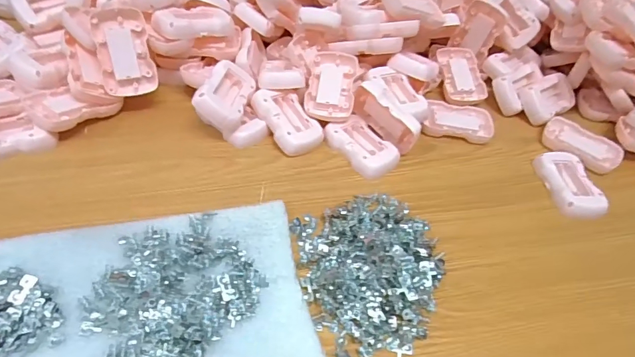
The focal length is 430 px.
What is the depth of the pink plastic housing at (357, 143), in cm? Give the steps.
Edge pixels: (329, 123), (388, 172)
True span ≈ 8.5 cm
Span in the image = √((388 − 329)² + (172 − 123)²) = 77 px
Distance from the camera = focal length × true span / span in the image = 430 × 8.5 / 77 = 47.5 cm
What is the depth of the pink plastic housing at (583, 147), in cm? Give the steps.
Edge pixels: (544, 126), (619, 165)
True span ≈ 10.2 cm
Span in the image = √((619 − 544)² + (165 − 126)²) = 85 px
Distance from the camera = focal length × true span / span in the image = 430 × 10.2 / 85 = 51.6 cm
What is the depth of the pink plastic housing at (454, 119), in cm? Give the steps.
Edge pixels: (424, 120), (494, 133)
True span ≈ 8.6 cm
Span in the image = √((494 − 424)² + (133 − 120)²) = 71 px
Distance from the camera = focal length × true span / span in the image = 430 × 8.6 / 71 = 52.1 cm
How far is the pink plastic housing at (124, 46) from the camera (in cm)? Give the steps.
Edge pixels: (113, 7), (135, 95)
True span ≈ 9.6 cm
Span in the image = √((135 − 113)² + (95 − 7)²) = 91 px
Distance from the camera = focal length × true span / span in the image = 430 × 9.6 / 91 = 45.4 cm
